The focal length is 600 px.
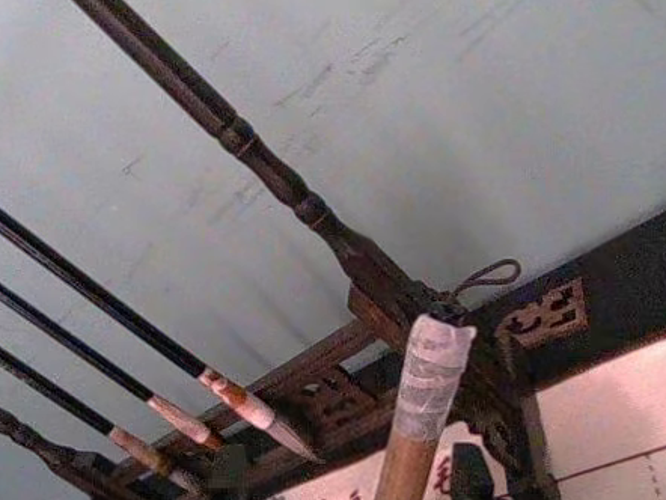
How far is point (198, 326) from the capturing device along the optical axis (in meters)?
0.46

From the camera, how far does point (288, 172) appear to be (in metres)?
0.23

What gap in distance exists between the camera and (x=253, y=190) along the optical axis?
1.227ft

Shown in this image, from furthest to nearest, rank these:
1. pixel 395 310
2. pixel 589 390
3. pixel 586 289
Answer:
pixel 586 289 → pixel 589 390 → pixel 395 310

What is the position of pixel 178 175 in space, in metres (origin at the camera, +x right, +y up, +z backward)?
(-0.097, 0.047, -0.374)

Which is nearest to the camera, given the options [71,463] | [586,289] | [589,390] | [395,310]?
[395,310]

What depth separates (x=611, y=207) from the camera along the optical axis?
1.120 feet

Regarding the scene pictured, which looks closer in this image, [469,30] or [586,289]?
[469,30]

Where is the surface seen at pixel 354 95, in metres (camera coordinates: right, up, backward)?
(0.012, 0.083, -0.325)

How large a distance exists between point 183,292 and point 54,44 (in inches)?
7.31

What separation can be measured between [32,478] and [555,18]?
2.277 ft

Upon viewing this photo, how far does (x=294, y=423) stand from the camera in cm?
30.9

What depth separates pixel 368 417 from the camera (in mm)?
300

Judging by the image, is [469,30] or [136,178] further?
[136,178]

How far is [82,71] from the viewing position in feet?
1.12

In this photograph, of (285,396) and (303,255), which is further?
(303,255)

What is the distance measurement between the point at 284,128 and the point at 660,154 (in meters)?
0.20

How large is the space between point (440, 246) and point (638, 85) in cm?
13.9

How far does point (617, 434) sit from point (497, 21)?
200 millimetres

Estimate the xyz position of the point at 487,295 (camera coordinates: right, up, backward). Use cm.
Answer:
(10.2, -3.0, -39.2)

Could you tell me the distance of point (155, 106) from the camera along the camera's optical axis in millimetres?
347

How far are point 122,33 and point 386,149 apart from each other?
0.17 m

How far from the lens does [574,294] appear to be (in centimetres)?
33.5
